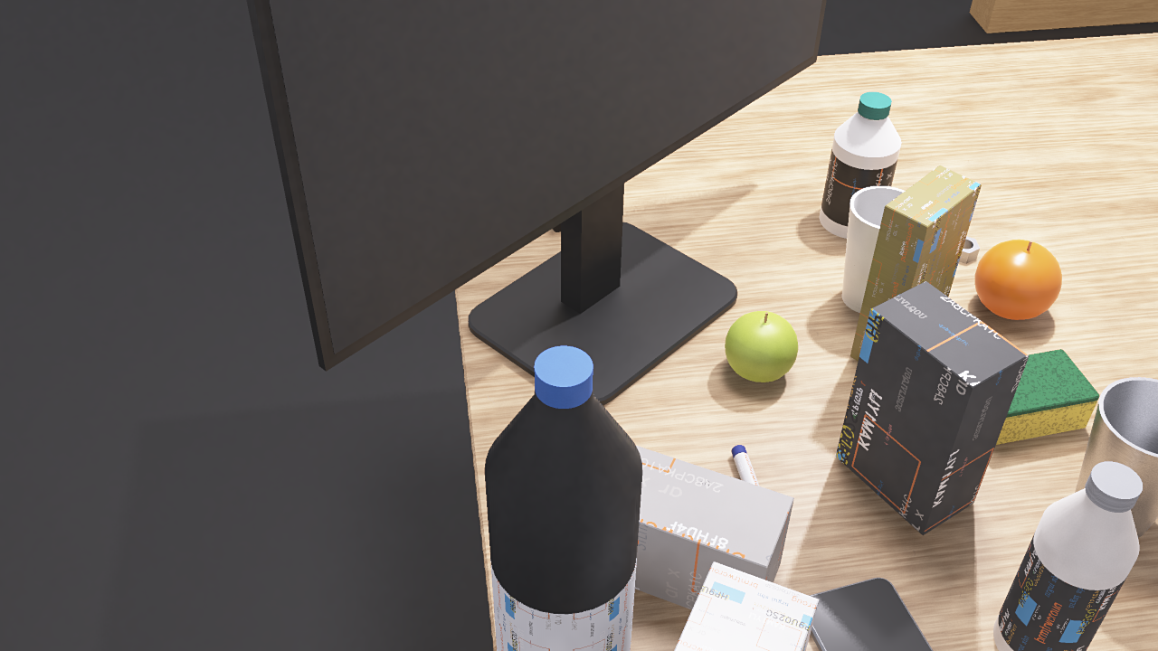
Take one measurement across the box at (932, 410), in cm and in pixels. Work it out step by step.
Real size ≈ 11.2 cm
Endpoints: (853, 381), (998, 435)
Apparent size = √((998 - 853)² + (435 - 381)²) = 155 px
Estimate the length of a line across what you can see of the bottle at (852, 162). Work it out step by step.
Real size ≈ 6.3 cm
Endpoints: (829, 158), (894, 171)
Apparent size = √((894 - 829)² + (171 - 158)²) = 66 px
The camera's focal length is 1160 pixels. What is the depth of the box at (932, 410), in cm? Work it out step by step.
Depth = focal length · real size / apparent size = 1160 · 11.2 / 155 = 83.8 cm
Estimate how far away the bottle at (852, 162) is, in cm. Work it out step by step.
Depth = focal length · real size / apparent size = 1160 · 6.3 / 66 = 110.7 cm
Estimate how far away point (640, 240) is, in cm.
115.5
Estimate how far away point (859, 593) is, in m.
0.85
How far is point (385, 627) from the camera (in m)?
1.67
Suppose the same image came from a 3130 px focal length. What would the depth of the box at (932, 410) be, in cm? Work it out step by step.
Depth = focal length · real size / apparent size = 3130 · 11.2 / 155 = 226.2 cm
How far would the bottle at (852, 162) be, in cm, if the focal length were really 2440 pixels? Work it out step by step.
Depth = focal length · real size / apparent size = 2440 · 6.3 / 66 = 232.9 cm
